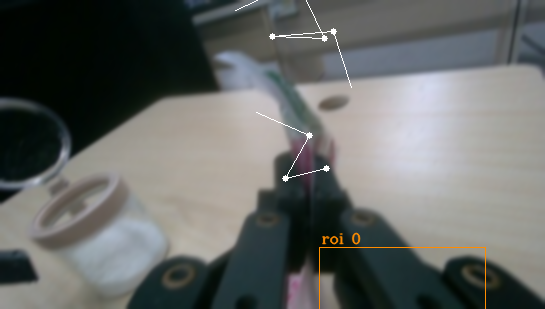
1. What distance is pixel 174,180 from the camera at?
1.3 ft
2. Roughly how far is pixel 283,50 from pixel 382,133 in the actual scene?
5.1 ft
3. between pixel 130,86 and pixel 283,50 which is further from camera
Pixel 283,50
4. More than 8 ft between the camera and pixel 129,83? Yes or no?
No
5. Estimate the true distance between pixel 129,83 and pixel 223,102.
2.7 ft
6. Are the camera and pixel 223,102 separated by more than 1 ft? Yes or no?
Yes
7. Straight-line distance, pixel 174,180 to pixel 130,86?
3.3 ft
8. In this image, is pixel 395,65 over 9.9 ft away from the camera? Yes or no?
No
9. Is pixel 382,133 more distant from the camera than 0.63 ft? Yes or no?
Yes
